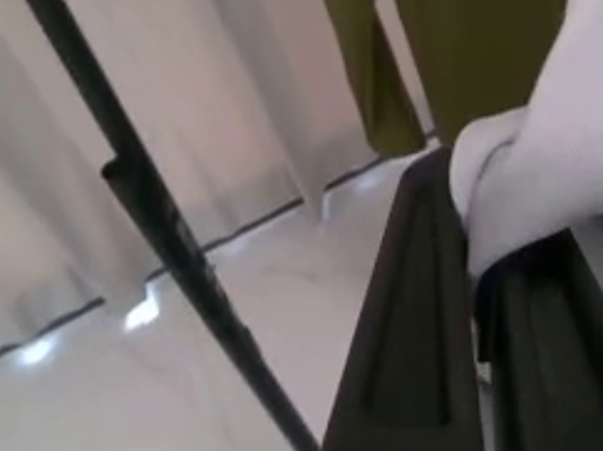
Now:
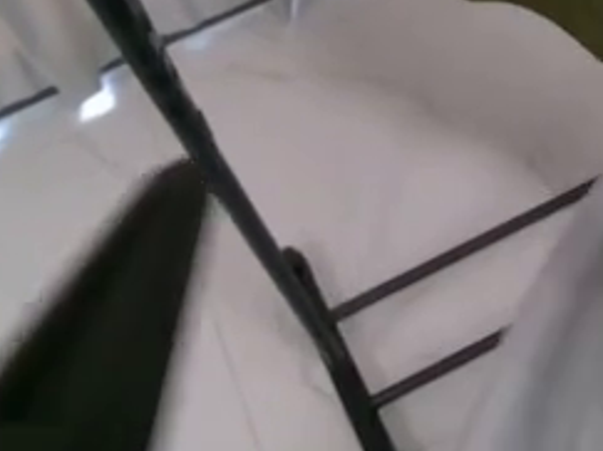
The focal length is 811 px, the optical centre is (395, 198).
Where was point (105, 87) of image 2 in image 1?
[149, 296]
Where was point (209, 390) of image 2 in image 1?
out of view
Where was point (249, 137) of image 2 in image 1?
[287, 336]
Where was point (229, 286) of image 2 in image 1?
out of view
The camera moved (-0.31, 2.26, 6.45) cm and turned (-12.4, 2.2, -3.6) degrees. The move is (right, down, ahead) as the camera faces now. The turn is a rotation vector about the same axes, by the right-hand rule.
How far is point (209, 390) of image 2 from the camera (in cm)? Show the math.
Same point in image 1: out of view, so can't triangulate
Depth ≈ 111.8 cm
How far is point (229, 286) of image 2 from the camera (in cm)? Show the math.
Same point in image 1: out of view, so can't triangulate
Depth ≈ 121.2 cm
